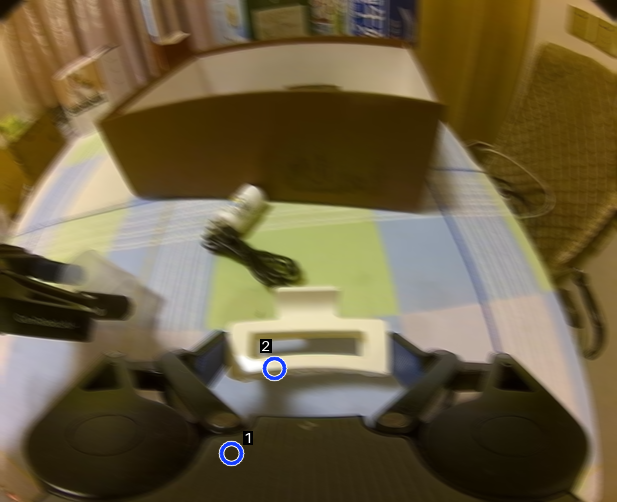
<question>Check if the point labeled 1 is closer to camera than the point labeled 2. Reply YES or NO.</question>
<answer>YES</answer>
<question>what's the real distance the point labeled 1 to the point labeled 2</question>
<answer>0.076 m</answer>
